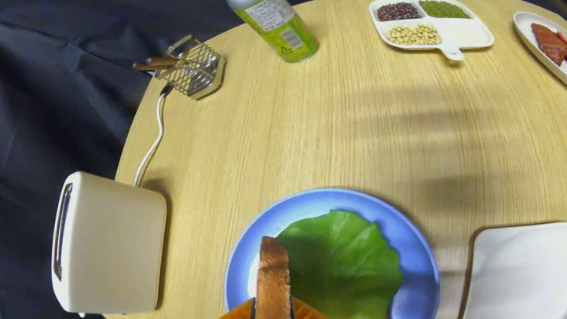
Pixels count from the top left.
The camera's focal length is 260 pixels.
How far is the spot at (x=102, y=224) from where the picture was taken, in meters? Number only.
0.262
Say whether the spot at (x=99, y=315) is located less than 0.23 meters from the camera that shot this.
No
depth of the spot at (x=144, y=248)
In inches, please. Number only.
12.1
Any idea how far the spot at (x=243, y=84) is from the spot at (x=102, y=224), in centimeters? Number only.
31.7
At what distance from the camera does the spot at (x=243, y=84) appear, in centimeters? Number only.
40.1
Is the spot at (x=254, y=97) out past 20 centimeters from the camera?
Yes
